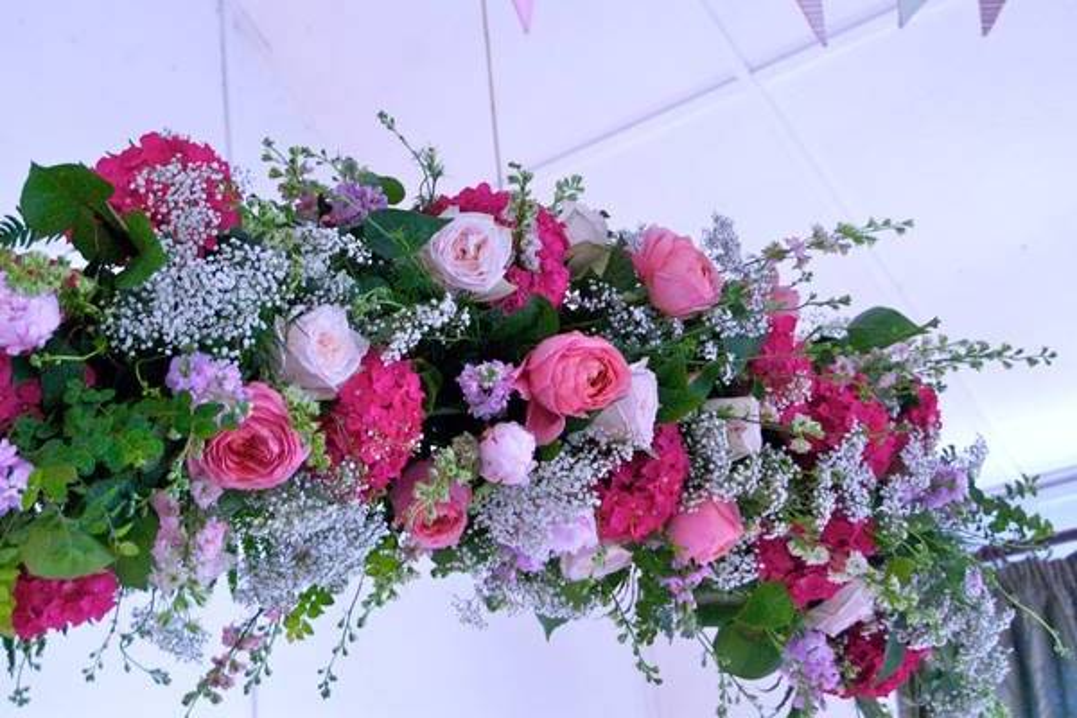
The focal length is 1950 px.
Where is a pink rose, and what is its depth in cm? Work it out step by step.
Position in the image: (253, 447)
Opposite edges: (210, 481), (289, 419)
Size in the image = sqrt((289 - 210)^2 + (481 - 419)^2) = 100 px
Actual size: about 8.6 cm
Depth = focal length * actual size / size in the image = 1950 * 8.6 / 100 = 167.7 cm
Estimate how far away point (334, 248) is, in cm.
176.4
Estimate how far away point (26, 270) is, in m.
1.551
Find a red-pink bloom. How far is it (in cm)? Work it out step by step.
Position in the image: (175, 187)
Opposite edges: (105, 157), (237, 218)
Size in the image = sqrt((237 - 105)^2 + (218 - 157)^2) = 145 px
Actual size: about 12.8 cm
Depth = focal length * actual size / size in the image = 1950 * 12.8 / 145 = 172.1 cm
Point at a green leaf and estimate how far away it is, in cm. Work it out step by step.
Position in the image: (74, 210)
Opposite edges: (29, 175), (124, 253)
Size in the image = sqrt((124 - 29)^2 + (253 - 175)^2) = 123 px
Actual size: about 10.4 cm
Depth = focal length * actual size / size in the image = 1950 * 10.4 / 123 = 164.9 cm
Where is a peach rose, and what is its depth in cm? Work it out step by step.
Position in the image: (569, 381)
Opposite edges: (528, 408), (616, 350)
Size in the image = sqrt((616 - 528)^2 + (408 - 350)^2) = 105 px
Actual size: about 9.8 cm
Depth = focal length * actual size / size in the image = 1950 * 9.8 / 105 = 182.0 cm
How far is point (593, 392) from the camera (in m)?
1.820
